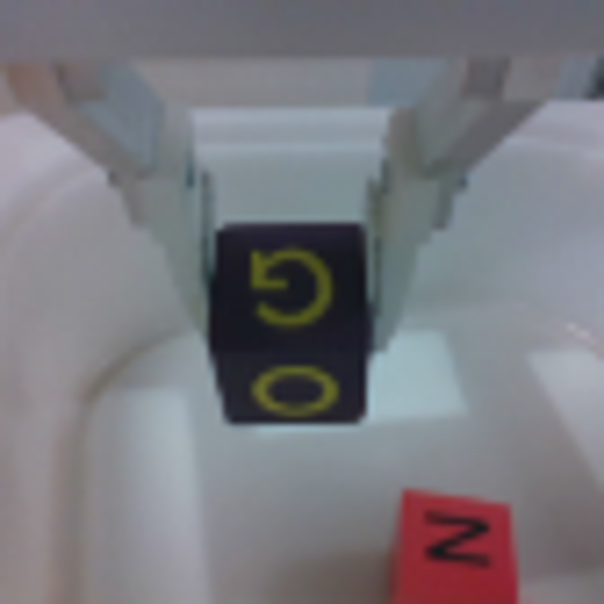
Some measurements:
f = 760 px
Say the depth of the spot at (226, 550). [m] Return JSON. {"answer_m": 0.274}
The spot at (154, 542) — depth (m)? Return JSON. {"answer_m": 0.274}
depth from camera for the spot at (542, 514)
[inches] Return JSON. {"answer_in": 11.7}
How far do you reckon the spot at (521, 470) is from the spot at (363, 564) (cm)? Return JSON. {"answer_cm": 8.1}
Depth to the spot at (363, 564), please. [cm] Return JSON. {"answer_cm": 27.5}
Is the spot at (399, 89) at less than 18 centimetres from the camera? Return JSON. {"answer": false}
